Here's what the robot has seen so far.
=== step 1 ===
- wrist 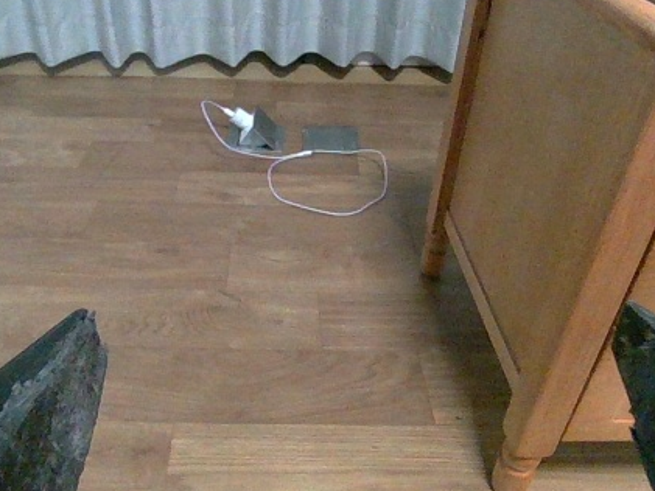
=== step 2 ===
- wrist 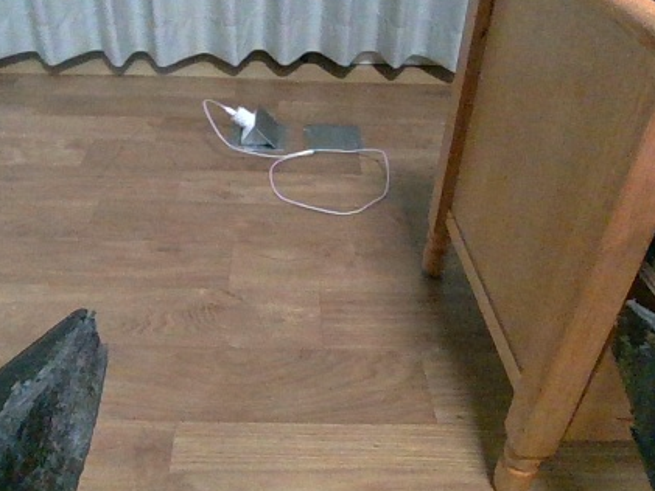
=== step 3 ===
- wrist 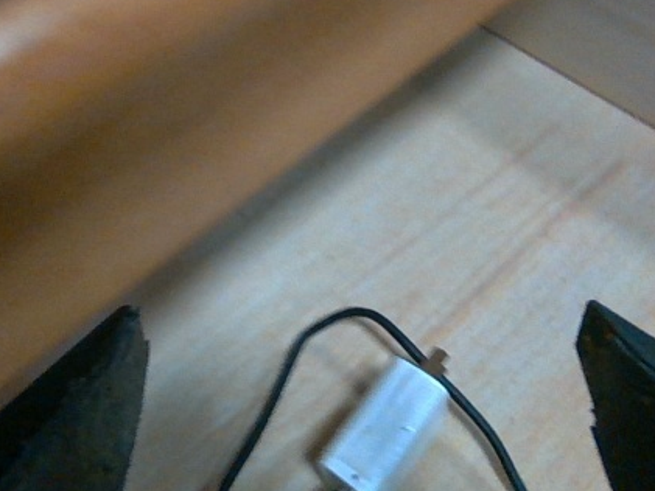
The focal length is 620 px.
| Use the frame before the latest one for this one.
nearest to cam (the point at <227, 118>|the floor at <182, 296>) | The floor at <182, 296>. |
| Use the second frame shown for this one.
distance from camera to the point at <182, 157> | 48.2 inches. |
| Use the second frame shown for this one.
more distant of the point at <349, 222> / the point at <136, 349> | The point at <349, 222>. |
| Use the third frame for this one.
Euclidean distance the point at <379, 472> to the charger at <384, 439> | 0.5 inches. |
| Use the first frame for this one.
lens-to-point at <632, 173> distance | 16.4 inches. |
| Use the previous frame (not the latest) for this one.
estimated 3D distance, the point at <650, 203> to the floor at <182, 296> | 25.6 inches. |
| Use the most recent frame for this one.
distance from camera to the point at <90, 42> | 3.2 inches. |
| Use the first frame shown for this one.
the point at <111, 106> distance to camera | 55.1 inches. |
